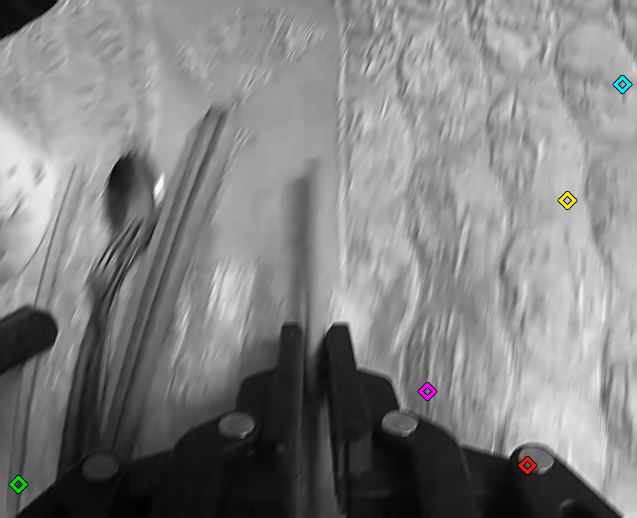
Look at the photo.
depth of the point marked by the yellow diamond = 4 inches.
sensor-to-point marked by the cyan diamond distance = 4 inches.
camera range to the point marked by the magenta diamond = 4 inches.
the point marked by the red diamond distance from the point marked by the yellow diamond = 3 inches.
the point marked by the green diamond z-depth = 6 inches.
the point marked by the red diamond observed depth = 3 inches.
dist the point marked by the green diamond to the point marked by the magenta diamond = 8 inches.
